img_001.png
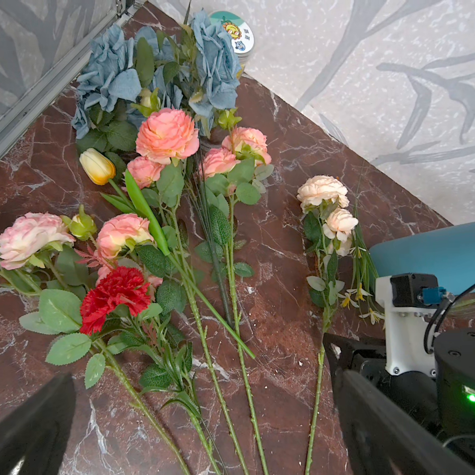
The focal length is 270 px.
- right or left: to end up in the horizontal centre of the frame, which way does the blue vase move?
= left
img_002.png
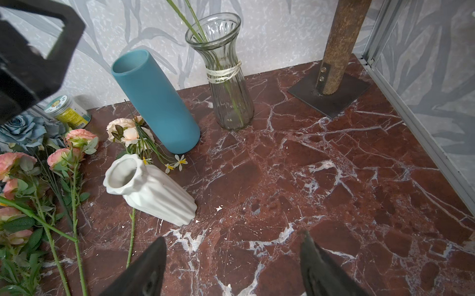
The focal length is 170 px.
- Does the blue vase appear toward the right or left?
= left
